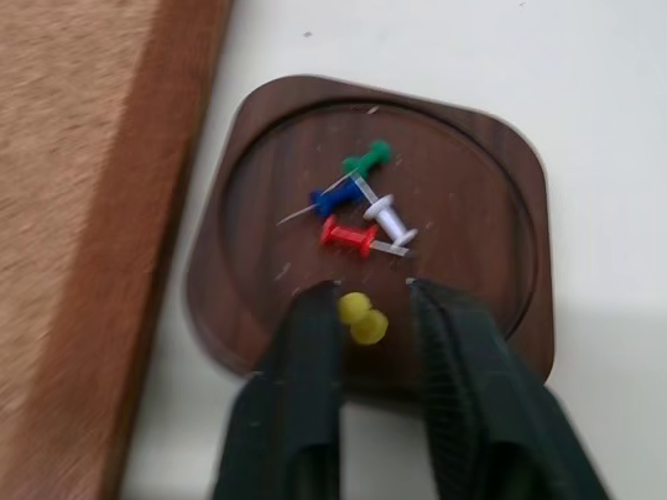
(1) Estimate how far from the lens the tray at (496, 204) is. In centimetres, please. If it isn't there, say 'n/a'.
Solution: 13.1
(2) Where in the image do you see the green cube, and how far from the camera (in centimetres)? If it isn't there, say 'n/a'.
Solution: n/a
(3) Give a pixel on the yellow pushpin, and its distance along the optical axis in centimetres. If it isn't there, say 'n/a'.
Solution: (364, 322), 10.3 cm
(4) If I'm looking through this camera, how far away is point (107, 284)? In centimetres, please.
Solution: 10.2
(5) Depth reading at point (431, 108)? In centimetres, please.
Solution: 14.3
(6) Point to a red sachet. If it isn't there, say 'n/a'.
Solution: n/a
